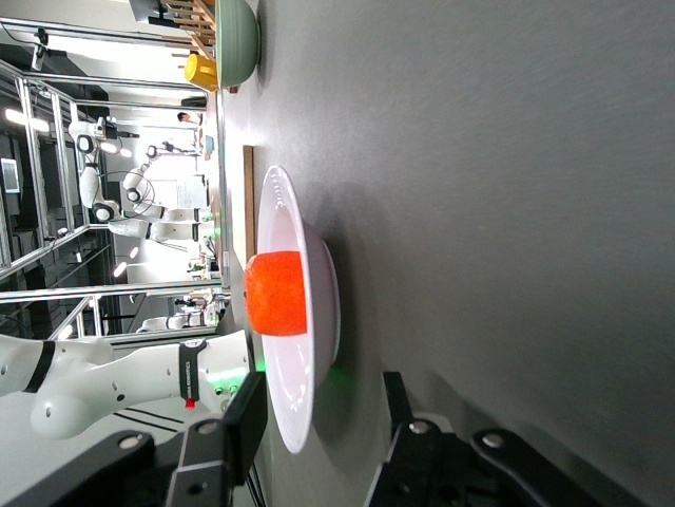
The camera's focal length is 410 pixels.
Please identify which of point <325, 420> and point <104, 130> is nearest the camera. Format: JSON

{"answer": "point <325, 420>"}

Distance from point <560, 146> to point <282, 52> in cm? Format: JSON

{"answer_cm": 40.6}

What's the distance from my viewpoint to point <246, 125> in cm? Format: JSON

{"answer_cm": 77.8}

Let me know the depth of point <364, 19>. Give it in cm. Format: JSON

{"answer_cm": 22.7}

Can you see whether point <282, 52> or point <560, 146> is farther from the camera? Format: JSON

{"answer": "point <282, 52>"}

